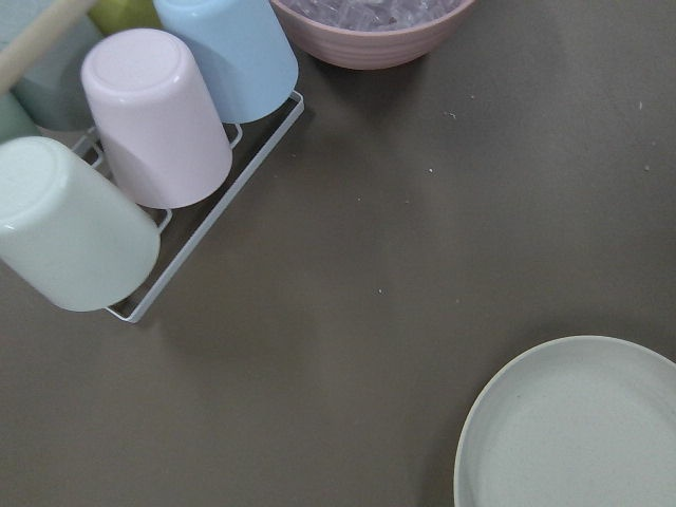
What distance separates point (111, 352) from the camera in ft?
1.198

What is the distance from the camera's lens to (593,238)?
0.393 meters

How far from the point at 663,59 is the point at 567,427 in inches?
13.26

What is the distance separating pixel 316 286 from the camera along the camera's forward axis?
14.96 inches

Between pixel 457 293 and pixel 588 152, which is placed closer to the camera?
pixel 457 293

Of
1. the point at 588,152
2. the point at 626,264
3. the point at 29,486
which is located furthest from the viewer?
the point at 588,152

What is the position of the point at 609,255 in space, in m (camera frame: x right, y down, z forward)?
(0.216, -0.001, 0.390)

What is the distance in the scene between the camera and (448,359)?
0.367 metres

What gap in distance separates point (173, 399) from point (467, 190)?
27.9 centimetres

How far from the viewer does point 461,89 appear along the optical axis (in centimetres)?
42.7

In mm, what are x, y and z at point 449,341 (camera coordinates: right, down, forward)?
(84, 64, 370)

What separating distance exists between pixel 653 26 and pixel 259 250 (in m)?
0.411

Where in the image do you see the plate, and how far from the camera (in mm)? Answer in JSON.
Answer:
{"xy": [570, 421], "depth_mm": 353}

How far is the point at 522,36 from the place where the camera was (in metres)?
0.442

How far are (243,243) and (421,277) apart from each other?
0.143 m

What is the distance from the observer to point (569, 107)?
42.4 centimetres

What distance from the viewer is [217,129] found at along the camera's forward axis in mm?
297

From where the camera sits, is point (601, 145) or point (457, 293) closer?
point (457, 293)
